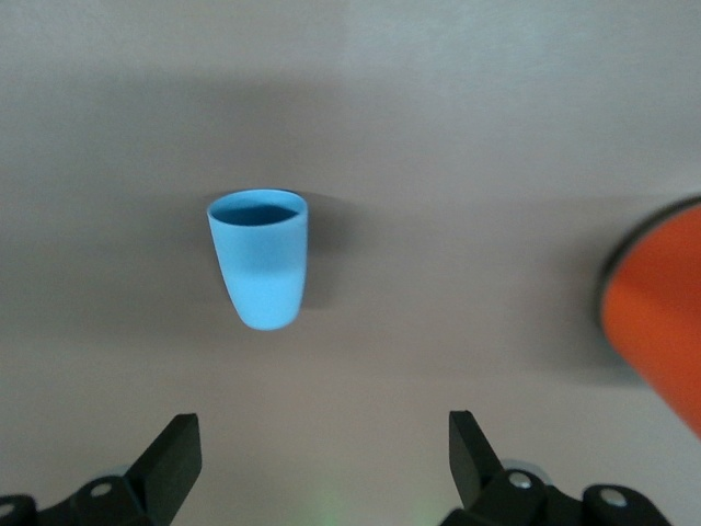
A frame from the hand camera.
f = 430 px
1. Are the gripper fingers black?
Yes, the gripper fingers are black.
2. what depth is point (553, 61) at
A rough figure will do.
32 centimeters
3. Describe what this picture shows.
A light-blue cup sits on a plain grey surface, with part of an orange object at the right and two black gripper fingers at the bottom.
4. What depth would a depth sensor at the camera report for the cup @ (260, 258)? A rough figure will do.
32 centimeters
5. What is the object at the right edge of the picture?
It is a rounded orange object with a dark rim, only partly in view.
